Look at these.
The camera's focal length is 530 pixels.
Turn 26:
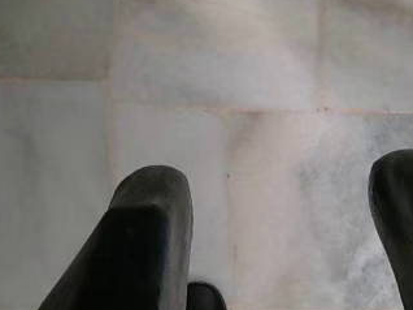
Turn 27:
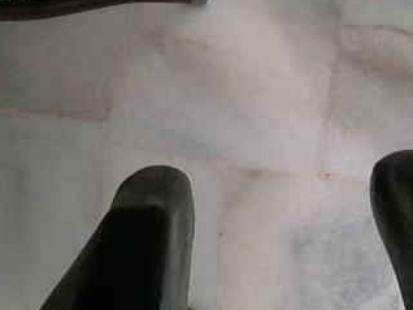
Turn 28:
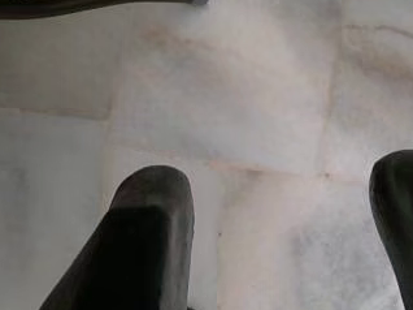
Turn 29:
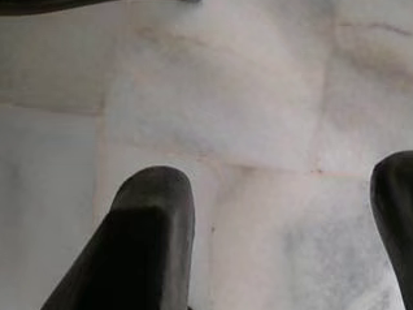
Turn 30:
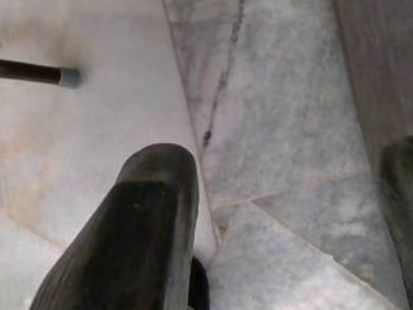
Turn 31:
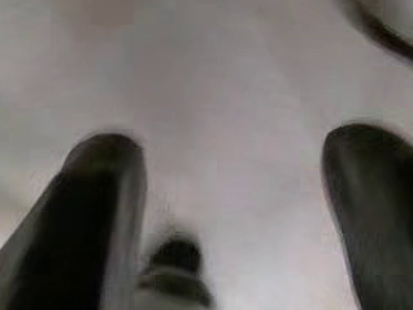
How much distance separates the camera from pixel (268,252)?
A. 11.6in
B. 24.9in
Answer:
B
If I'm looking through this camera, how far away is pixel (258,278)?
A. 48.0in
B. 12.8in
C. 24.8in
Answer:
C
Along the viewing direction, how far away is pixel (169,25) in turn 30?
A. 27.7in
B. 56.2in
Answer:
A
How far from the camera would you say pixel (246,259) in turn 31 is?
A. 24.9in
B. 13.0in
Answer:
A
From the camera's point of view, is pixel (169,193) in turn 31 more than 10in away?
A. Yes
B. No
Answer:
A
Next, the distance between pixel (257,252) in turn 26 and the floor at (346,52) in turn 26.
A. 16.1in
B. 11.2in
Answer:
B
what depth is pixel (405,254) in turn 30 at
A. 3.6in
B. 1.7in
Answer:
A
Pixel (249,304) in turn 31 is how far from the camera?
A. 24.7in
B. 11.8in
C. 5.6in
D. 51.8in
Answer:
A
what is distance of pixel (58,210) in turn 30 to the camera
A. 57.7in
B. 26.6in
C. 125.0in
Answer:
B
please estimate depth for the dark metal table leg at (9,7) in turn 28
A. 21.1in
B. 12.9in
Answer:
A
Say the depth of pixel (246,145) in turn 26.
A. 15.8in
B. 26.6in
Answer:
B
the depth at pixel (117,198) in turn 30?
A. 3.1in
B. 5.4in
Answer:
A
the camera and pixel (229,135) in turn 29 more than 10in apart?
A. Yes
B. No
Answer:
A
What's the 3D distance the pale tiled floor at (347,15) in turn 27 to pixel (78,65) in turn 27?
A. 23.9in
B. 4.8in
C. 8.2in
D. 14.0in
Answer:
D
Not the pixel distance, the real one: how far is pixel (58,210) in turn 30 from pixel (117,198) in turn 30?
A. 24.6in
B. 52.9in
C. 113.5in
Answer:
A
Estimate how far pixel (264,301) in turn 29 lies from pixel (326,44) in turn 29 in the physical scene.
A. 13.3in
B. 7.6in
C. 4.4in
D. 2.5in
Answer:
A
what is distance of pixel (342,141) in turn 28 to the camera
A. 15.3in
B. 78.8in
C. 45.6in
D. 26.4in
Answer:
D
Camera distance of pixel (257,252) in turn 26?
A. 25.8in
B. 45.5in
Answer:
A
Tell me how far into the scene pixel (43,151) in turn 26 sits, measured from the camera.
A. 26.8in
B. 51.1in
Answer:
A
